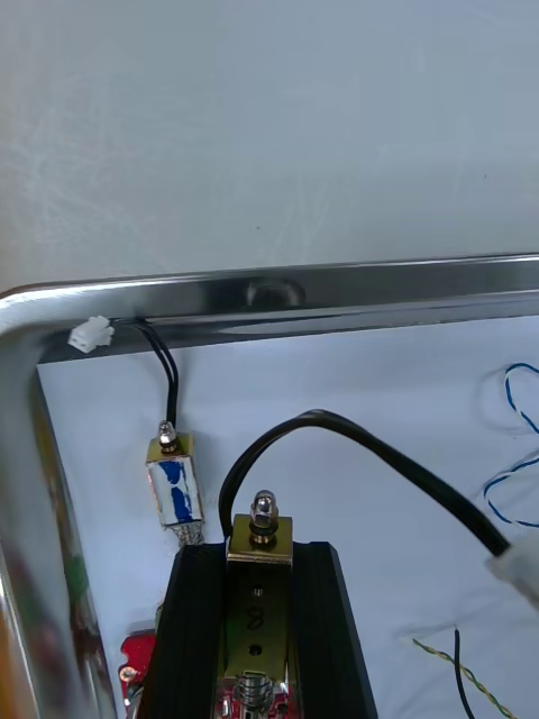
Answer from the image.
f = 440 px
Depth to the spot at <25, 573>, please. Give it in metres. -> 0.143m
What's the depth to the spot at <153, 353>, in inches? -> 5.9in
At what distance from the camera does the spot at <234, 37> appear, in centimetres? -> 13.2cm
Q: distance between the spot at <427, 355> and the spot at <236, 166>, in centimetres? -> 9.3cm
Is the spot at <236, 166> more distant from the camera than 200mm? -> No
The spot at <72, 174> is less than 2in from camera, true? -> No
